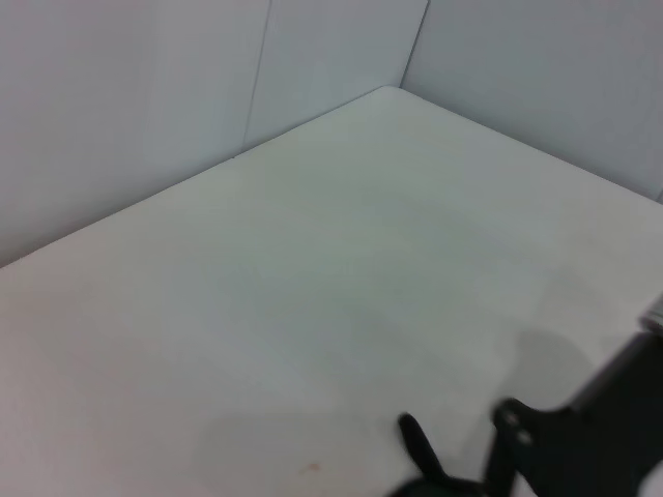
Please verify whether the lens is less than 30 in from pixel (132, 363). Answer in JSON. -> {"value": true}
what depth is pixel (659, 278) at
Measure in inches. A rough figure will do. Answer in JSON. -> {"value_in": 26}
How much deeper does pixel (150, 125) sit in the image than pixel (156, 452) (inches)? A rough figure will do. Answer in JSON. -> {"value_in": 6}
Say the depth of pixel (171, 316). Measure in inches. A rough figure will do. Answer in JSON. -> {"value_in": 17}
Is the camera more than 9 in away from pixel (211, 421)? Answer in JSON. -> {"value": true}
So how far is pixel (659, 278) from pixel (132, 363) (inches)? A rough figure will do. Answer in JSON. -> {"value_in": 21}
